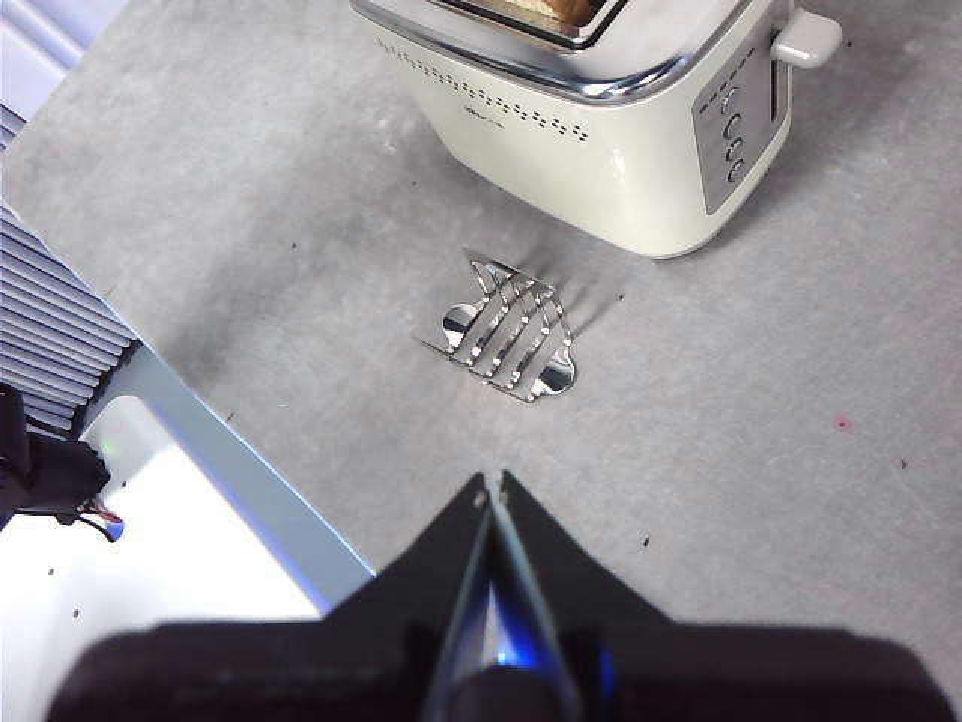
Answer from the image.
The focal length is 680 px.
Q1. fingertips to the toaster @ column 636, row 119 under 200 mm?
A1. No.

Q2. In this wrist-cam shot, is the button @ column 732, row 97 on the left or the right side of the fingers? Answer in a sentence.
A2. In this image, the button @ column 732, row 97 sits on the gripper's right.

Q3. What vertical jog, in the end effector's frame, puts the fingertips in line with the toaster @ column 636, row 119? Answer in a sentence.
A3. In the gripper frame, the vertical correction needed to align with the toaster @ column 636, row 119 is 6.1 cm up.

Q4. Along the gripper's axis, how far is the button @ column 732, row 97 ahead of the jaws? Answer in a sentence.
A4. The axial distance from the jaws to the button @ column 732, row 97 is 26.7 cm.

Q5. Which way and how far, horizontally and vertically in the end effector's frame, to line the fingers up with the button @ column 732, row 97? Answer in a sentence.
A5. The alignment correction needed for the button @ column 732, row 97 in gripper coordinates is 12.2 cm right and 7.1 cm up.

